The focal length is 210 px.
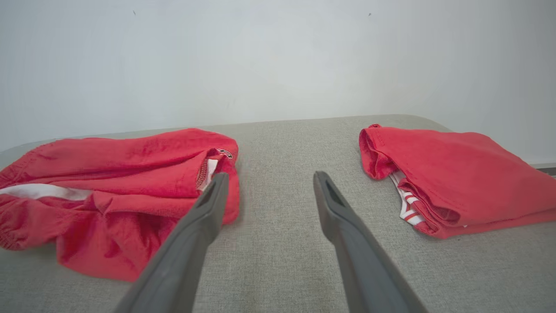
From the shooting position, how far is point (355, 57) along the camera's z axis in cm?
54.7

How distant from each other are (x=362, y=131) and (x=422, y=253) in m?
0.173

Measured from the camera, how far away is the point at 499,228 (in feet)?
0.660

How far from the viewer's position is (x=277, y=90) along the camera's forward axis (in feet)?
1.935

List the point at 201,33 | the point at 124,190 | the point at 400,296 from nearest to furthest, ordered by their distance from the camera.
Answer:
1. the point at 400,296
2. the point at 124,190
3. the point at 201,33

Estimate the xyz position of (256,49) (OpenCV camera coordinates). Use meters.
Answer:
(-0.056, -0.309, 0.537)

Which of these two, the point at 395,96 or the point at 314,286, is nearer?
the point at 314,286

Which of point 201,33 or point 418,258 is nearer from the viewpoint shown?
point 418,258

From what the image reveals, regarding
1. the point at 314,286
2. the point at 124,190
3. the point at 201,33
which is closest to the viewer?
the point at 314,286

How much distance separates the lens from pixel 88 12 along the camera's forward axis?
48.7 centimetres

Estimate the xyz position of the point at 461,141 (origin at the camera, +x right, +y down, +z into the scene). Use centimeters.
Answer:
(23.7, -3.9, 27.0)

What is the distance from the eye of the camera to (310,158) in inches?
12.21

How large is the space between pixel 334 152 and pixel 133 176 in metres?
0.261

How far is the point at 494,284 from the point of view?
0.535 feet

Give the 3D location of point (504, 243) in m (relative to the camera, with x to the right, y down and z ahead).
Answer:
(0.213, 0.068, 0.190)

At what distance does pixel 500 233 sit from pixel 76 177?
1.468ft

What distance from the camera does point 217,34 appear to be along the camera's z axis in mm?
519

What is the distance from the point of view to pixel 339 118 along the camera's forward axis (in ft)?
1.524

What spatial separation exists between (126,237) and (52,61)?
68.4cm

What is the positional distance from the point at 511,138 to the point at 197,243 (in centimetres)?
99.3

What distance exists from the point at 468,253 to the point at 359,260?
0.628ft

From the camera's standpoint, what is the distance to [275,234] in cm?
21.1

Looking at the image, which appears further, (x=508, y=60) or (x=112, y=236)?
(x=508, y=60)
